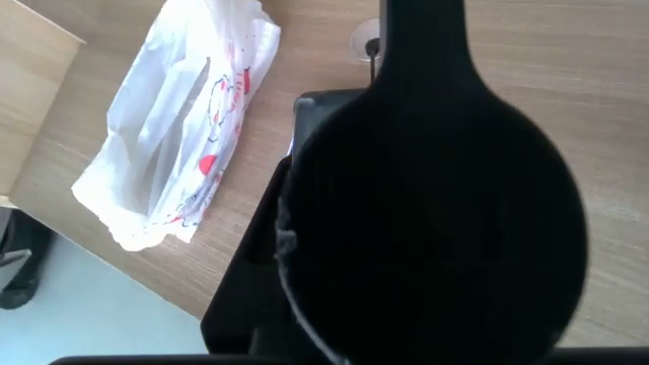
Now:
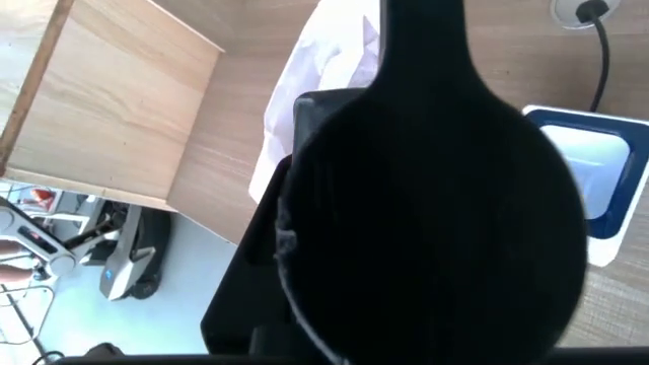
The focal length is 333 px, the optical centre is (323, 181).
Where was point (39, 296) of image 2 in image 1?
out of view
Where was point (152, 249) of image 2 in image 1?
[27, 252]
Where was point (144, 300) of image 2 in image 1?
[15, 311]
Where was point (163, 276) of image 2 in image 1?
[41, 283]
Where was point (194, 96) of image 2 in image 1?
[46, 87]
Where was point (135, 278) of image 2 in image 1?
[2, 285]
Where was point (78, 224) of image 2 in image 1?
out of view
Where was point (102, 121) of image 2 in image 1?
out of view
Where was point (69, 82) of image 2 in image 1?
out of view
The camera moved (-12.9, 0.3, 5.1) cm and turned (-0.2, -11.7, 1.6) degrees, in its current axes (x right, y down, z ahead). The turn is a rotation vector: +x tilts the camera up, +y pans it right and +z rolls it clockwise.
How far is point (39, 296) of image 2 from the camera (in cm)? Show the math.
Match in image 1: out of view, so can't triangulate
Depth by eye ~ 245.0 cm
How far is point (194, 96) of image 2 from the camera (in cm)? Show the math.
Match in image 1: (46, 87)
Lens distortion: small
Corrected for the turn = (46, 87) rotated by (0.2, 11.7, -1.6) degrees = (143, 104)
Shift in x = 143 - 194 = -51 px
Pixels from centre = 143 - 323 = -180 px
Depth = (focal length * move right - pixels from centre * move ahead) / shift = (333 * (-12.9) - (-180) * 5.1) / (-51) = (-4295.7 - (-918)) / (-51) = -3377.7 / (-51) = 66.2 cm
